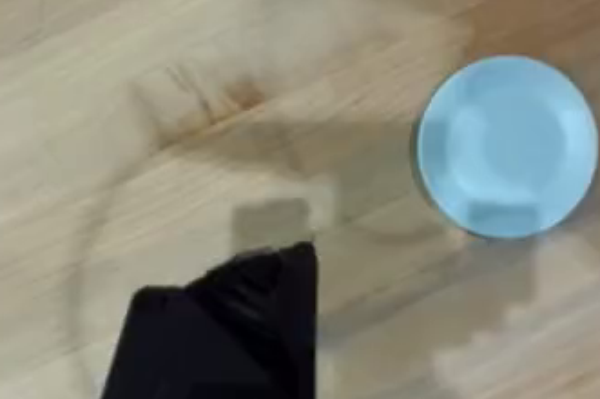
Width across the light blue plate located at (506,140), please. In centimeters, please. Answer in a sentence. The estimated width of the light blue plate located at (506,140) is 11.6 centimetres.
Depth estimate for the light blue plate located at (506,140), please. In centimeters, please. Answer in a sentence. The camera sees the light blue plate located at (506,140) at a depth of 41.9 centimetres.
